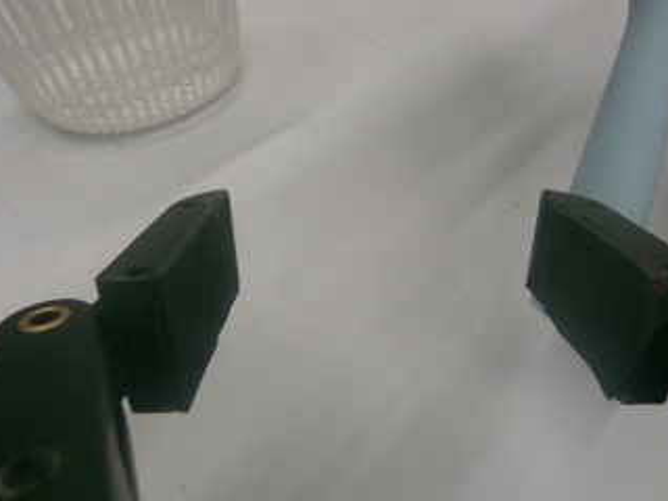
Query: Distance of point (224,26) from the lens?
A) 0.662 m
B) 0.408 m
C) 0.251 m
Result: C) 0.251 m
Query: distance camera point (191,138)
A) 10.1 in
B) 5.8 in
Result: A) 10.1 in
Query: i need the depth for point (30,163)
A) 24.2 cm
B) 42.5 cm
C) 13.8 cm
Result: A) 24.2 cm
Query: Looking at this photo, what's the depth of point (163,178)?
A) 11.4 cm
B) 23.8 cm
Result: B) 23.8 cm
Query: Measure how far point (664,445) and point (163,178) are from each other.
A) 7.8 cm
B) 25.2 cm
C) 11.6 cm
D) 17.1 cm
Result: B) 25.2 cm
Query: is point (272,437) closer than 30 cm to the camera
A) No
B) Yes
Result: B) Yes
